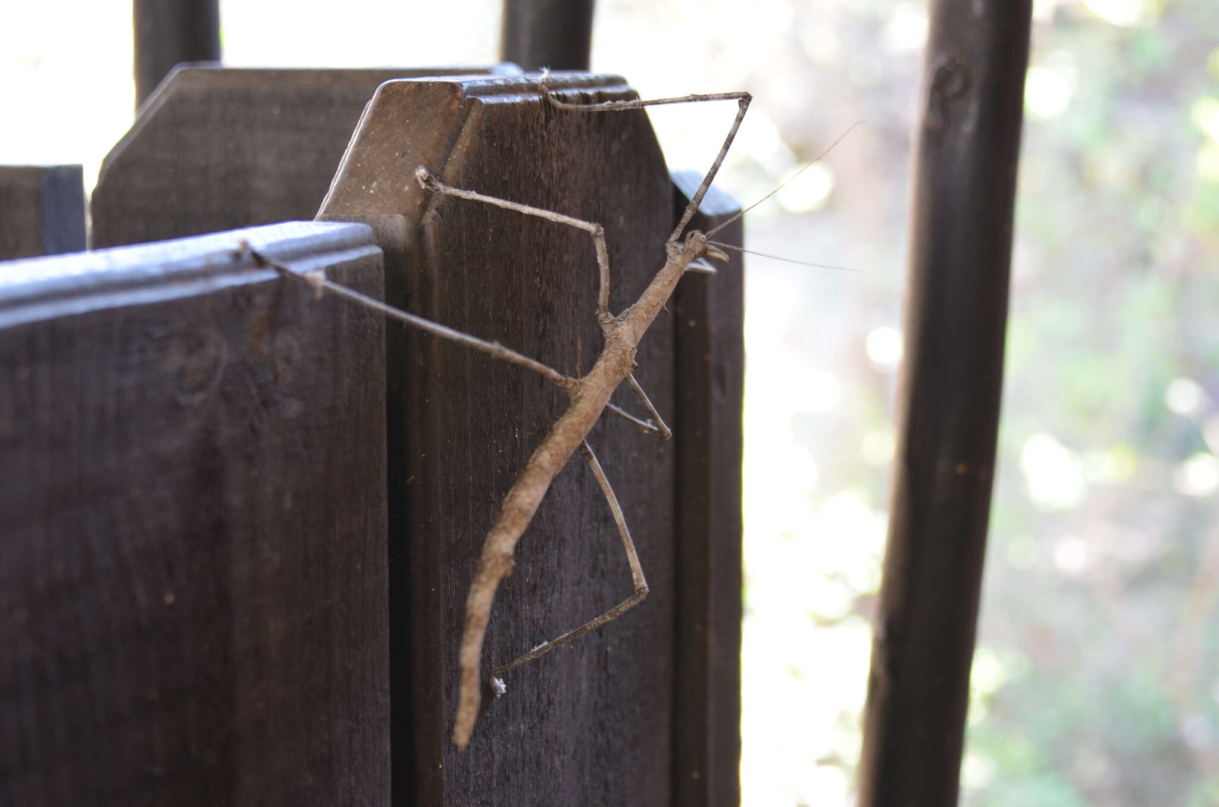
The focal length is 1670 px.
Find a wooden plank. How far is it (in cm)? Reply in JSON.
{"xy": [234, 150], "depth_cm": 39.2}
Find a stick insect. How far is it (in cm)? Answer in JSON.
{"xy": [578, 394], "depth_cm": 32.9}
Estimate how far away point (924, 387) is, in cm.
46.9
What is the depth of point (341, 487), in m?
0.278
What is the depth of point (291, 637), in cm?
27.2
